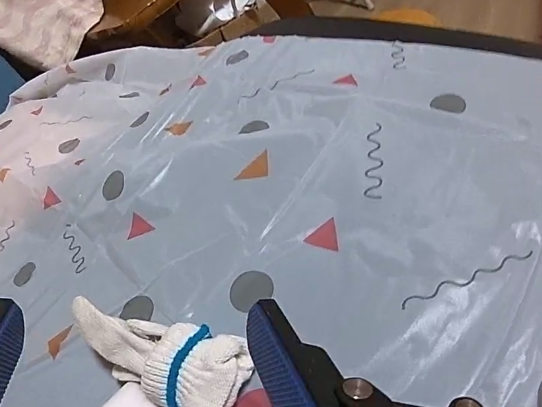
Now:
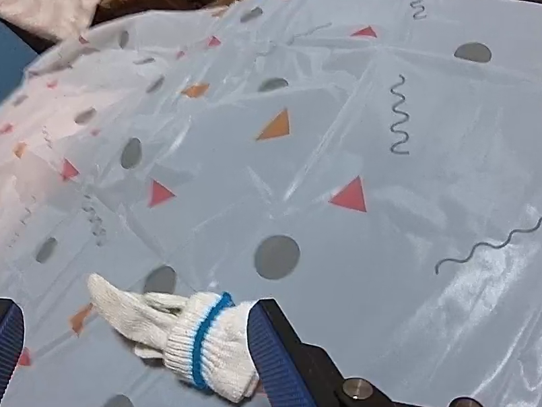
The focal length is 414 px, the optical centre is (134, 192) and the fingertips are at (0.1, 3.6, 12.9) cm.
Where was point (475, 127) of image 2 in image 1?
[446, 173]
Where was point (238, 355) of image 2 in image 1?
[211, 384]
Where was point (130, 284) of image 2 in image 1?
[110, 310]
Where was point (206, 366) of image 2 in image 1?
[180, 393]
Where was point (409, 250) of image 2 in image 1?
[378, 287]
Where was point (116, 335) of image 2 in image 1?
[95, 358]
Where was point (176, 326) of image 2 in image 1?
[154, 353]
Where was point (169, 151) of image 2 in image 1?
[150, 185]
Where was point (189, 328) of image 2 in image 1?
[166, 355]
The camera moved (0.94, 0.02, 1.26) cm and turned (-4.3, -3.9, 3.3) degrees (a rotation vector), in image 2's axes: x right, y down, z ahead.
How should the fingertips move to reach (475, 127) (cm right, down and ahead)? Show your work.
Match in image 1: (446, 173)
Lens distortion: too large to triangulate
Estimated depth ≈ 18.9 cm
Right of the camera ≈ 21.1 cm
Down from the camera ≈ -4.1 cm
Offset = (right, down, depth) − fingertips = (21.1, -4.1, 18.9) − (0.1, 3.6, 12.9) = (21.0, -7.7, 6.0) cm
Is that point where the fingertips would close? no
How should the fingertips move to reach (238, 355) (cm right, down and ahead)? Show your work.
Match in image 1: (211, 384)
Lens distortion: too large to triangulate
Estimated depth ≈ 19.0 cm
Right of the camera ≈ 5.2 cm
Down from the camera ≈ 8.1 cm
Offset = (right, down, depth) − fingertips = (5.2, 8.1, 19.0) − (0.1, 3.6, 12.9) = (5.1, 4.5, 6.1) cm
Is that point where the fingertips would close? no
